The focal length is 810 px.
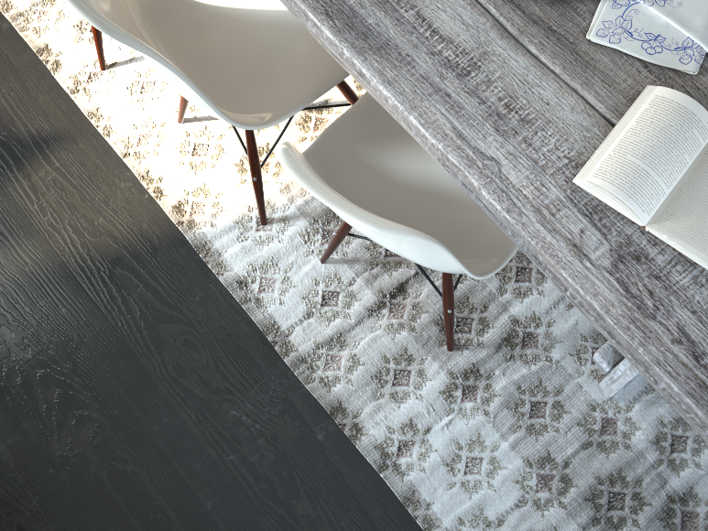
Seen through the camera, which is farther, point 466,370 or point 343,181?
point 466,370

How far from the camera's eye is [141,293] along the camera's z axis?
2054 mm

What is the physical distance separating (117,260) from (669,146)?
1.40 meters

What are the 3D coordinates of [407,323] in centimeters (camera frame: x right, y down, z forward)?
(13, 14, 197)

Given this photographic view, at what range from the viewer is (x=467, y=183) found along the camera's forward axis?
1255mm

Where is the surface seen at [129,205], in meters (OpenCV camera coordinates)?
(-0.59, -0.16, 2.14)

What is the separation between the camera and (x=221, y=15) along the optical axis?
184cm

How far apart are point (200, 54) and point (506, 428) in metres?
1.09

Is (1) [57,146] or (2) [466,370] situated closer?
(2) [466,370]

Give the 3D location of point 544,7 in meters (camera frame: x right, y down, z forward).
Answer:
(0.31, -0.42, 1.33)

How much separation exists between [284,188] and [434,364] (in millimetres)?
605

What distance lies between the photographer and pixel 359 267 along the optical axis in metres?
2.03

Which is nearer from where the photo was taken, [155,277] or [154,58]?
[154,58]

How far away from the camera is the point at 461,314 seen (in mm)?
1967

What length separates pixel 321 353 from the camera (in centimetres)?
196

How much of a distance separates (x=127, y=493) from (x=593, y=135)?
4.32 feet

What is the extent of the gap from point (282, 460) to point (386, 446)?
246 millimetres

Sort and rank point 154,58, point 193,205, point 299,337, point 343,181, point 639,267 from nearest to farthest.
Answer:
point 639,267
point 154,58
point 343,181
point 299,337
point 193,205

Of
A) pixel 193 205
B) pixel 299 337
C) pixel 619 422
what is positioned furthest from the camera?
pixel 193 205

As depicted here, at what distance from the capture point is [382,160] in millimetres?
1682

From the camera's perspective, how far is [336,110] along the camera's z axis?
219cm

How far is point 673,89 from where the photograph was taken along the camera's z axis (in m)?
1.26

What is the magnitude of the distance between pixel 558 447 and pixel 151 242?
3.70 ft
